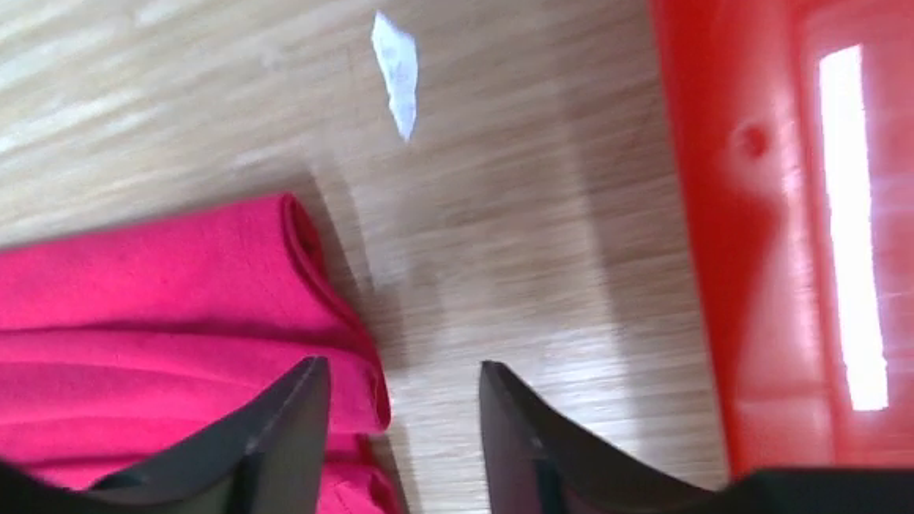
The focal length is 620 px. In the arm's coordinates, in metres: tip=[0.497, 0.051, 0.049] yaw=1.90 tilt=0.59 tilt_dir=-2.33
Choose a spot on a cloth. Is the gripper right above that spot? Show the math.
Cloth: pixel (71, 357)
Where the gripper would land: (434, 325)
Gap right in the picture ≈ -0.124 m
Gap up in the picture ≈ -0.024 m
Picture right, in the arm's axes = (cos(yaw), sin(yaw)) = (cos(1.90), sin(1.90)) = (-0.323, 0.946)
Picture up, in the arm's axes = (-sin(yaw), cos(yaw)) = (-0.946, -0.323)
Move = gap right × picture right + gap up × picture up = -0.124 × (-0.323, 0.946) + (-0.024) × (-0.946, -0.323) = (0.063, -0.110) m
Target = tip + move = (0.497, 0.051) + (0.063, -0.110) = (0.560, -0.059) m
Distance to move = √(0.063² + (-0.110)²) = 0.127 m
Lined up (within 0.02 m)? 0.127 ≥ 0.02, so no
